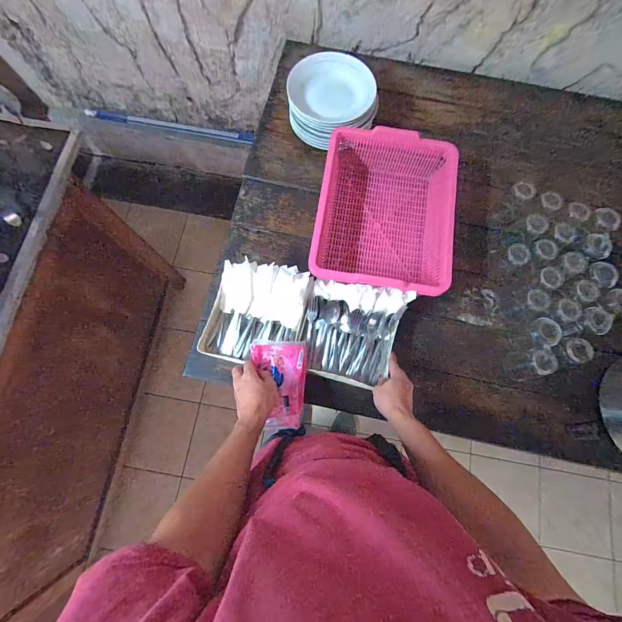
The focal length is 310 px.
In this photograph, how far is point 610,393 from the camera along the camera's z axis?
662 millimetres

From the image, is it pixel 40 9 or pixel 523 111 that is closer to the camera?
pixel 523 111

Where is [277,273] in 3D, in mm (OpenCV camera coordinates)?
(-74, -83, 699)

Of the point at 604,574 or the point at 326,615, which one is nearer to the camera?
the point at 326,615

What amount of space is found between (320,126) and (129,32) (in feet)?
2.891

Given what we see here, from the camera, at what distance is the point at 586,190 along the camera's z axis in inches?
38.54

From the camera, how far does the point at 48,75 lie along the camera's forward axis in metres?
1.362

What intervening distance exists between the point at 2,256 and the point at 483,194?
3.893 ft

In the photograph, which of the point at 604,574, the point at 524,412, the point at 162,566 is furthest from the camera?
the point at 604,574

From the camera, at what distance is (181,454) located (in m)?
1.322

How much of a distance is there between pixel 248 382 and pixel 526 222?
758mm

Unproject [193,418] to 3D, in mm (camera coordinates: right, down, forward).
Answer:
(-511, 467, 1367)

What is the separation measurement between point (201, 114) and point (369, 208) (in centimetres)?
108.6

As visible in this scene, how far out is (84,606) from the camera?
262mm

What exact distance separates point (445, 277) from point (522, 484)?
1.186 m

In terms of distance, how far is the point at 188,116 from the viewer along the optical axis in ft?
4.745

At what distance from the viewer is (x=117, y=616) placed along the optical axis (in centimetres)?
25.4

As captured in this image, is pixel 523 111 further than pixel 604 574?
No

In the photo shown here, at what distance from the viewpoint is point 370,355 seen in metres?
0.719

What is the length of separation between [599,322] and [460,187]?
18.97 inches

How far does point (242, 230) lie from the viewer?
82.7cm

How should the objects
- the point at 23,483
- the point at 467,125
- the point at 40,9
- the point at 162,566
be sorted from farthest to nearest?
the point at 40,9
the point at 467,125
the point at 23,483
the point at 162,566

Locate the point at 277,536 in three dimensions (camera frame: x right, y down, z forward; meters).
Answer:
(-0.031, 0.213, 0.297)
